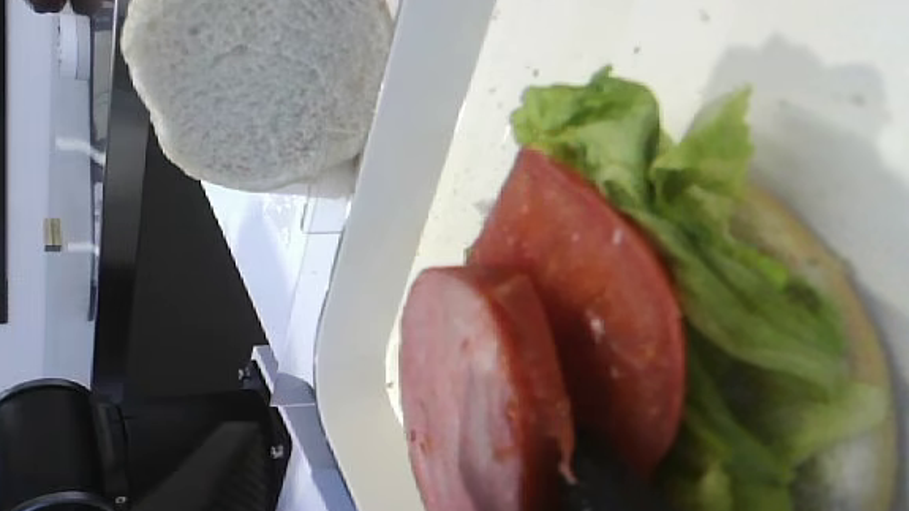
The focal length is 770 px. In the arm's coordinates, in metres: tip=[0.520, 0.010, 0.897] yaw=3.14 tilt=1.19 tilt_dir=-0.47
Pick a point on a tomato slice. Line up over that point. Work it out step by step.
Tomato slice: pixel (601, 282)
Where the gripper would land: (466, 478)
Error right in the picture ≈ 0.015 m
Error up in the picture ≈ 0.032 m
Picture right, in the arm's axes = (cos(yaw), sin(yaw)) = (cos(3.14), sin(3.14)) = (-1.000, 0.002)
Picture up, in the arm's axes = (-sin(yaw), cos(yaw)) = (-0.002, -1.000)
Move = error right × picture right + error up × picture up = 0.015 × (-1.000, 0.002) + 0.032 × (-0.002, -1.000) = (-0.015, -0.032) m
Goal = tip + move = (0.520, 0.010) + (-0.015, -0.032) = (0.505, -0.022) m
Distance to move = √((-0.015)² + (-0.032)²) = 0.035 m
Lined up before the move (within 0.02 m)? 0.035 ≥ 0.02, so no
